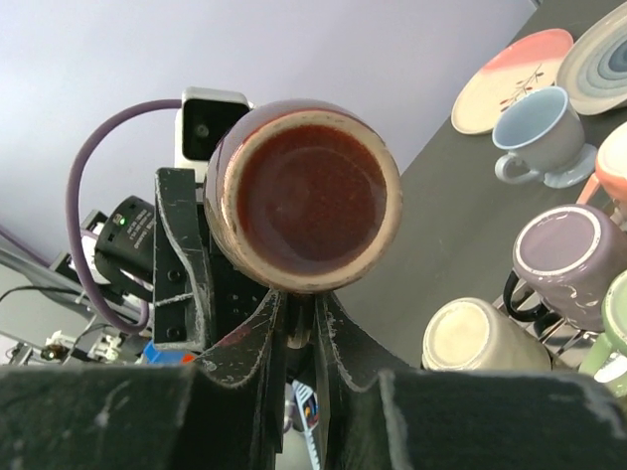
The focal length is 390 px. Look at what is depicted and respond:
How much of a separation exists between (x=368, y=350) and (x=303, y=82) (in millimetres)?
716

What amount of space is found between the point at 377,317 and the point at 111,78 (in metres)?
0.59

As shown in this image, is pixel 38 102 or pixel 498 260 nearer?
pixel 498 260

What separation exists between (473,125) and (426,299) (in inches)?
12.79

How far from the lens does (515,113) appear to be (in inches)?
18.47

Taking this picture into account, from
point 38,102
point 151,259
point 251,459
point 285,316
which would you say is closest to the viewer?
point 251,459

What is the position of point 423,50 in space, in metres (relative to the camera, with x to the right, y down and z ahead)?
(0.214, -0.359, 0.753)

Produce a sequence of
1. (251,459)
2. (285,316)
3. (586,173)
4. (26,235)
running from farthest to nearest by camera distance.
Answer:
(26,235) > (586,173) > (285,316) > (251,459)

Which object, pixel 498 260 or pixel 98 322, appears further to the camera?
pixel 98 322

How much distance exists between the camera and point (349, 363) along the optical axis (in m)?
0.08

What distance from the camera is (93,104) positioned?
66.3 centimetres

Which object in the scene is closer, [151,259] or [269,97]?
[151,259]

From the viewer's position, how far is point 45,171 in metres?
0.68

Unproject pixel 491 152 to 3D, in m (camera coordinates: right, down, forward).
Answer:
(0.277, -0.128, 0.604)

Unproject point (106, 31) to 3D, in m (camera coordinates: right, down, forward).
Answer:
(-0.335, -0.331, 0.627)

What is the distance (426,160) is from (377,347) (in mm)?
705

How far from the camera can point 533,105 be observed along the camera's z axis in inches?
17.96

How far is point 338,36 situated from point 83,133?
48.6 centimetres

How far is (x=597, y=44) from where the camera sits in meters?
0.53

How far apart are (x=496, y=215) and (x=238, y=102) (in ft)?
1.35

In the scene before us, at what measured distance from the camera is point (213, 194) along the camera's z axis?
0.09m

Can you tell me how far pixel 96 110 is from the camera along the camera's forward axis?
0.67 m

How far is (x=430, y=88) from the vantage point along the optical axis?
782 mm
